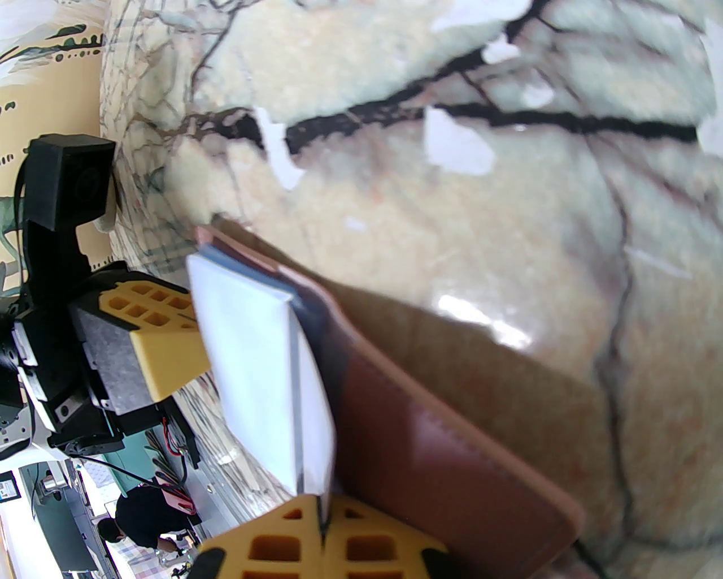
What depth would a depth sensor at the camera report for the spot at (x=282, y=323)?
Approx. 10.6 cm
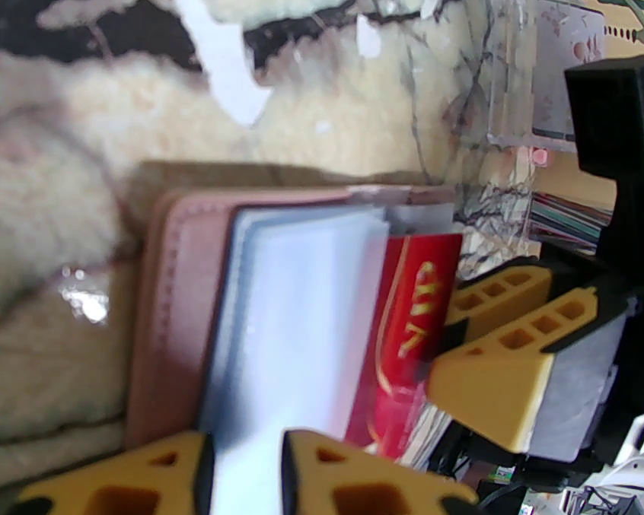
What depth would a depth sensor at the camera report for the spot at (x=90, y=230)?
Approx. 6.7 cm
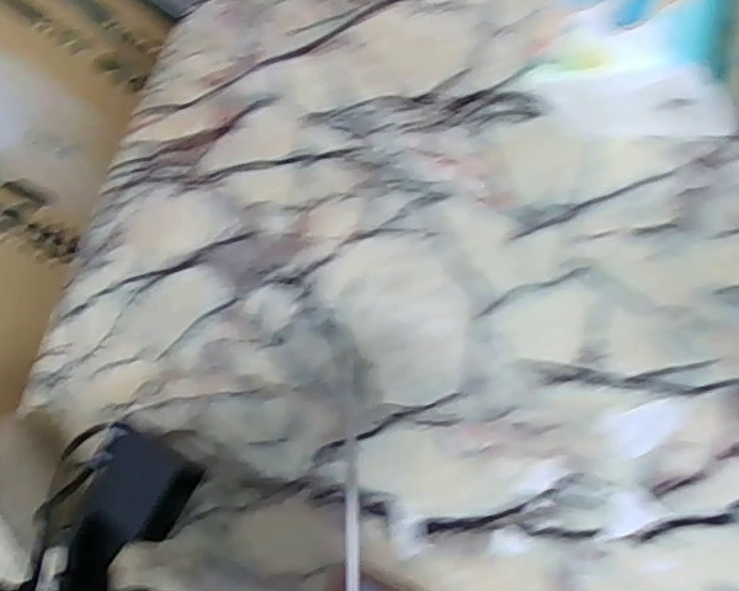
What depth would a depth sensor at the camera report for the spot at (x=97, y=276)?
Approx. 70.6 cm
